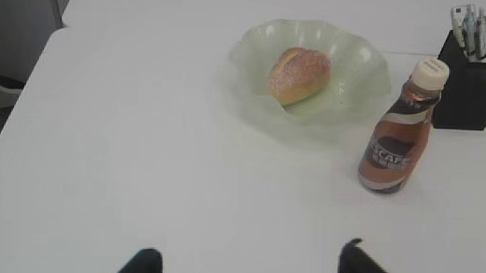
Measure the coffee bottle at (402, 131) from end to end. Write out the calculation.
Actual size: about 16.4 cm
Edge pixels: (373, 191), (439, 60)
Size in pixels = sqrt((439 - 373)^2 + (191 - 60)^2) = 147 px
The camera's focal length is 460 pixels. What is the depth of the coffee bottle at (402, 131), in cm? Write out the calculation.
Depth = focal length * actual size / size in pixels = 460 * 16.4 / 147 = 51.3 cm
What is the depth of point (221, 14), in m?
0.784
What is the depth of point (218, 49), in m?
0.717
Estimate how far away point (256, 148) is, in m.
0.581
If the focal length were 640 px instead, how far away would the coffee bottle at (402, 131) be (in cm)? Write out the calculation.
Depth = focal length * actual size / size in pixels = 640 * 16.4 / 147 = 71.4 cm
